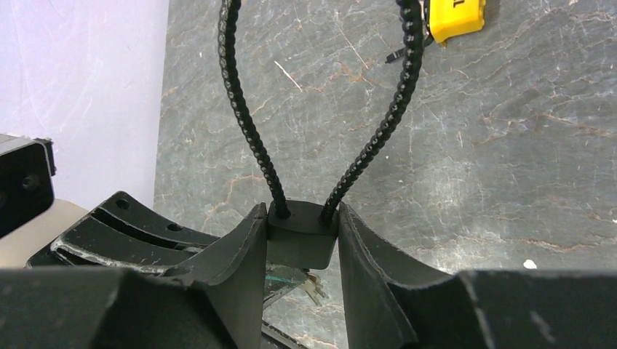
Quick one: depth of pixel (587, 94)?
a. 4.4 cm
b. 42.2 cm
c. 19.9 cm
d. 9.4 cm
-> c.
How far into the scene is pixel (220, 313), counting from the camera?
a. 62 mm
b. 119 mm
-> a.
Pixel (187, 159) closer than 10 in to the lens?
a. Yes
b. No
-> b.
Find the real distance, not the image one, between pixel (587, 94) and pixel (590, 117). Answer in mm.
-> 15 mm
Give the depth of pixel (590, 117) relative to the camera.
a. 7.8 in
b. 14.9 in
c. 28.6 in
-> a.
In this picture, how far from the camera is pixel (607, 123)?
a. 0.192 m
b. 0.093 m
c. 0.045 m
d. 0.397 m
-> a.
